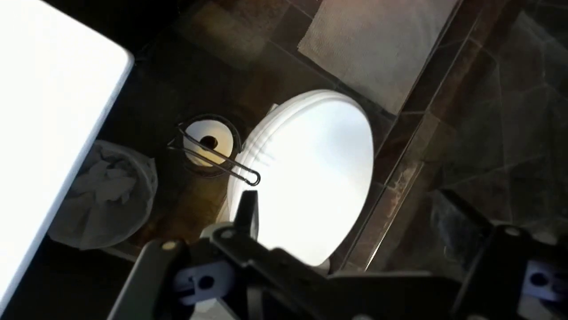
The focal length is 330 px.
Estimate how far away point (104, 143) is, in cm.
83.6
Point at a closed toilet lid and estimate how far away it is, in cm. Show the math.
Pixel: (319, 178)
Endpoints: (246, 141), (364, 200)
Span in pixels = sqrt((364 - 246)^2 + (200 - 141)^2) = 132 px
True span ≈ 36.0 cm
Distance from the camera = focal length * true span / span in pixels = 330 * 36.0 / 132 = 90.0 cm
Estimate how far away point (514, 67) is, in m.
1.221
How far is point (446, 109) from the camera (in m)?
1.170
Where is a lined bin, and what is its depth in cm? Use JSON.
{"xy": [106, 200], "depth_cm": 97.2}
